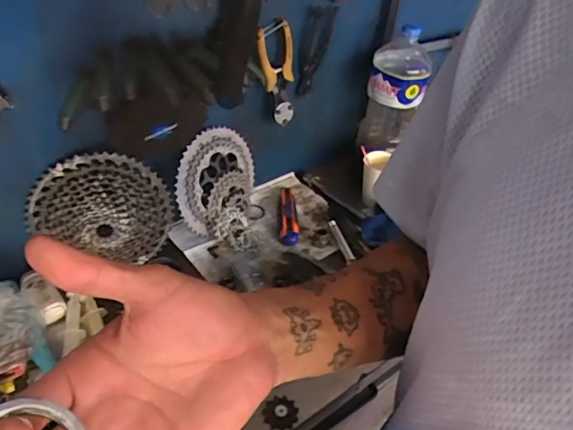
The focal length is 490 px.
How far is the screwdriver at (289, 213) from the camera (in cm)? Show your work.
Opposite edges: (289, 188), (288, 246)
True size across the line of sight ~ 10.6 cm
Size in the image = sqrt((289 - 288)**2 + (246 - 188)**2) = 58 px
Depth = focal length * true size / size in the image = 490 * 10.6 / 58 = 89.6 cm
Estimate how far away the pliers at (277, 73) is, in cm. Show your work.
Opposite edges: (275, 19), (278, 125)
True size across the line of sight ~ 17.1 cm
Size in the image = sqrt((278 - 275)**2 + (125 - 19)**2) = 106 px
Depth = focal length * true size / size in the image = 490 * 17.1 / 106 = 79.0 cm
